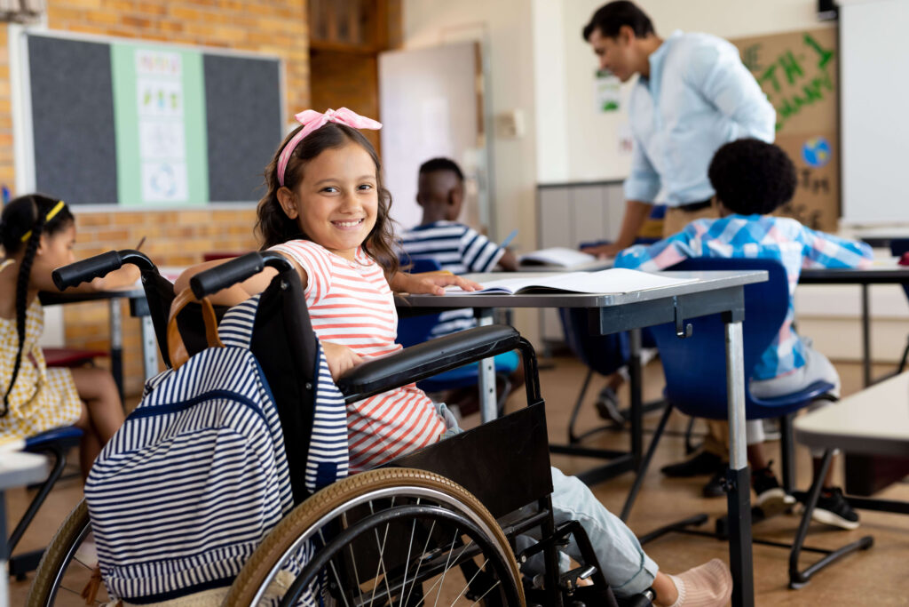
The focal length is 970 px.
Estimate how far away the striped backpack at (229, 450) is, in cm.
104.8
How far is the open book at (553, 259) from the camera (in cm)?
270.7
